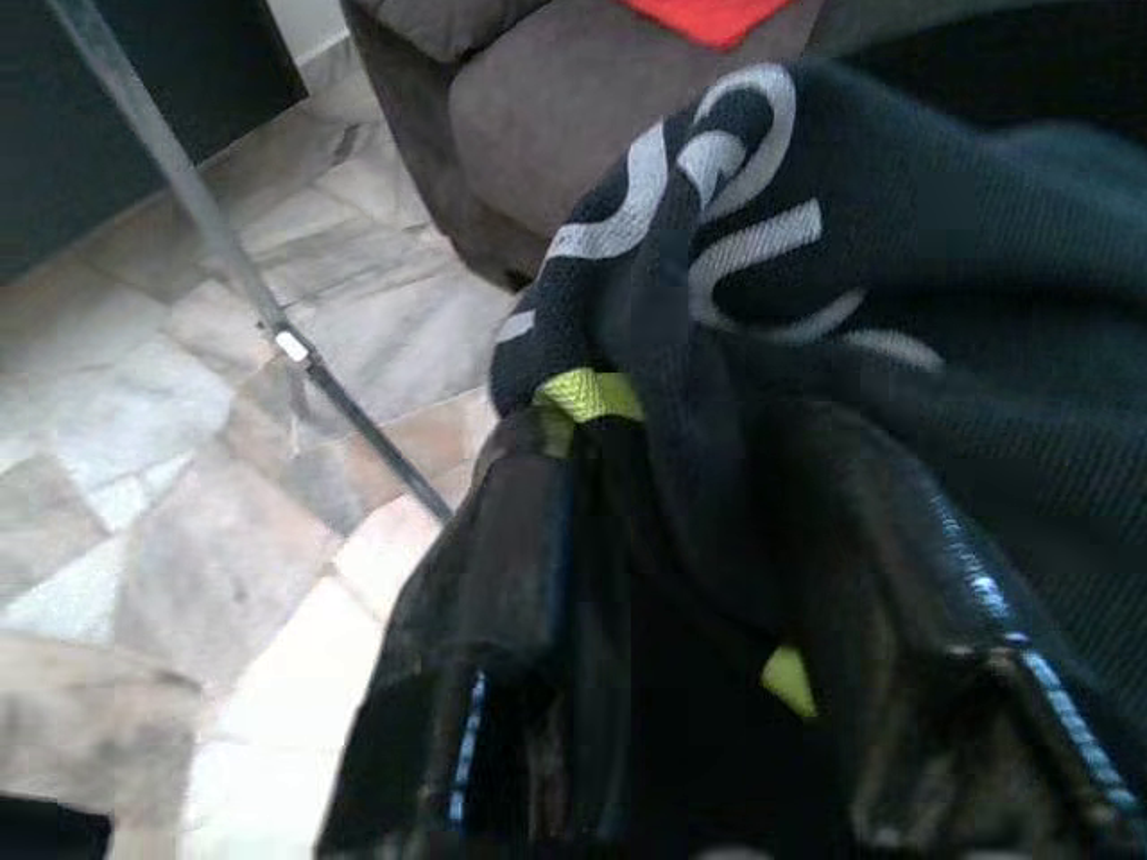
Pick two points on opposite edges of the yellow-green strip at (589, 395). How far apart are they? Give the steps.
True span: about 1.2 cm
Opposite edges: (534, 397), (635, 394)
Span in the image = sqrt((635 - 534)^2 + (397 - 394)^2) = 101 px
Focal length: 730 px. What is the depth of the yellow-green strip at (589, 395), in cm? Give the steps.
Depth = focal length * true span / span in the image = 730 * 1.2 / 101 = 8.7 cm
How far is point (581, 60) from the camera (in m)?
0.794
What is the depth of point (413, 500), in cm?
100.0
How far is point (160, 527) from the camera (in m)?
1.040
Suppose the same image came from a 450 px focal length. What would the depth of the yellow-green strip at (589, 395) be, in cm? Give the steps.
Depth = focal length * true span / span in the image = 450 * 1.2 / 101 = 5.3 cm
